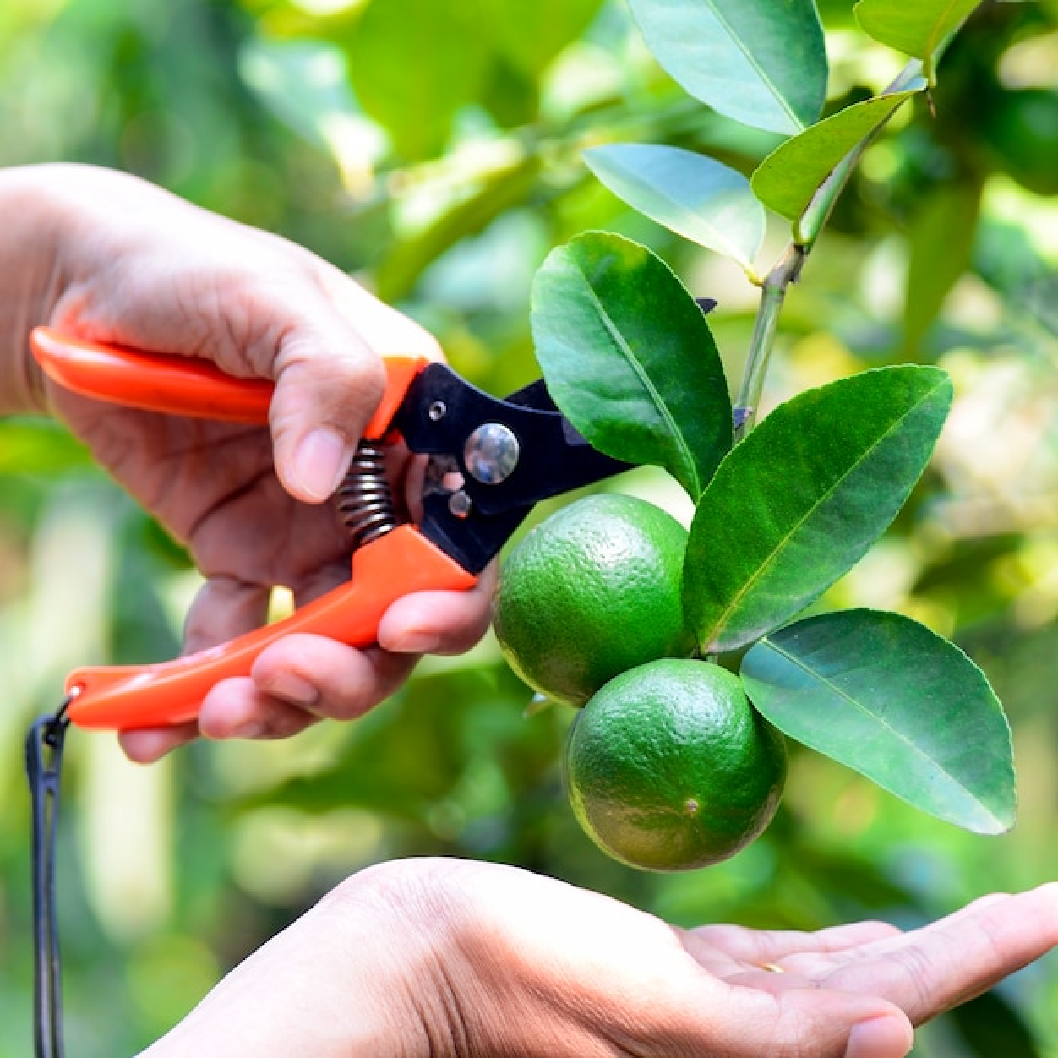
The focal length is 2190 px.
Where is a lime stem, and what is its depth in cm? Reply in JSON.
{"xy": [795, 266], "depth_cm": 50.4}
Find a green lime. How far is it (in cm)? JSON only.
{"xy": [673, 766], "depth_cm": 47.0}
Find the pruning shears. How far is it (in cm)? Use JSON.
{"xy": [386, 546], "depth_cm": 59.7}
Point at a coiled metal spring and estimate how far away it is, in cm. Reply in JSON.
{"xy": [367, 496], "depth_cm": 61.5}
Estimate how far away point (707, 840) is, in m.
0.473
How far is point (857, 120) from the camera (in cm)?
47.2
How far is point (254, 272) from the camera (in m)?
0.617
